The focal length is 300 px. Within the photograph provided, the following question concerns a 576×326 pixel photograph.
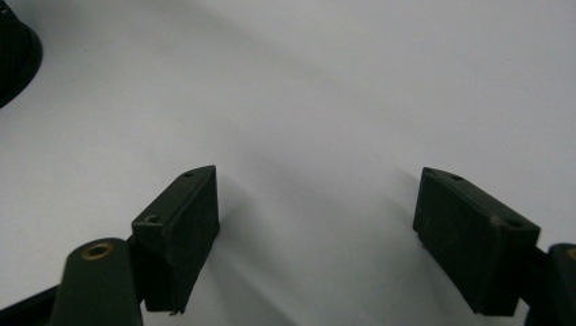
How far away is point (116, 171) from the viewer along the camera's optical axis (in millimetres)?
100

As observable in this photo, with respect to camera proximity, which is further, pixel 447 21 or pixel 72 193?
pixel 447 21

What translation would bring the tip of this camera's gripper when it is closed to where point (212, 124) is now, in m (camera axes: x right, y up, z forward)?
(-0.038, 0.021, 0.002)

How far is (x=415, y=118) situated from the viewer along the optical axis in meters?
0.116

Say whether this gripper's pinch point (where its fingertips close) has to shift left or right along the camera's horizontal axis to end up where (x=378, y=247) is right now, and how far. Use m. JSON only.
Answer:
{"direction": "right", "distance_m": 0.018}

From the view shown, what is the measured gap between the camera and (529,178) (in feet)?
0.376

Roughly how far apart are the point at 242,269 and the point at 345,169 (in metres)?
0.046

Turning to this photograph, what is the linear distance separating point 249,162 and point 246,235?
2.6cm

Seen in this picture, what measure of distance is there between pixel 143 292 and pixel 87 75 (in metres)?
0.126

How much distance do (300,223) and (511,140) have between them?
0.278ft

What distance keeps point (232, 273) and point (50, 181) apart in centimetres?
7.0

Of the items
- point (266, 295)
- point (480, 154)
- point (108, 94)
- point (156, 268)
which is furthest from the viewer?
point (108, 94)

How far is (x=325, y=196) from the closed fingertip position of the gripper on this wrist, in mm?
18

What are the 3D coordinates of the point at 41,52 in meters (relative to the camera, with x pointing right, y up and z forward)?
(-0.127, 0.057, 0.151)

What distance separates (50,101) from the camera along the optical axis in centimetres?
12.9

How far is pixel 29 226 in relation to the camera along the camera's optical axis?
3.55 inches

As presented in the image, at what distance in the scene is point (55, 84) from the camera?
14.0cm

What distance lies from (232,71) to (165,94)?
0.033 meters

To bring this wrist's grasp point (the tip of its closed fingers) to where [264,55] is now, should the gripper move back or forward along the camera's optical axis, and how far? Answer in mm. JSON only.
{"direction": "forward", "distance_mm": 37}

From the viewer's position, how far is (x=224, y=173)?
100 mm

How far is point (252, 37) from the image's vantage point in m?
0.156

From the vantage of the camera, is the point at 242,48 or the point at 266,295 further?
the point at 242,48

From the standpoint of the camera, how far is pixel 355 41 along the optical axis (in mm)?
152

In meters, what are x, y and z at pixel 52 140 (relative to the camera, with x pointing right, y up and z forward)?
(-0.087, 0.008, 0.108)

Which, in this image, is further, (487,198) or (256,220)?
(256,220)

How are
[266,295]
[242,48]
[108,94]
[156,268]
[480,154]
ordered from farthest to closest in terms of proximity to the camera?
[242,48], [108,94], [480,154], [266,295], [156,268]

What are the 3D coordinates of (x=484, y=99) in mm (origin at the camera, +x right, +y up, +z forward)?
(82, 26, 123)
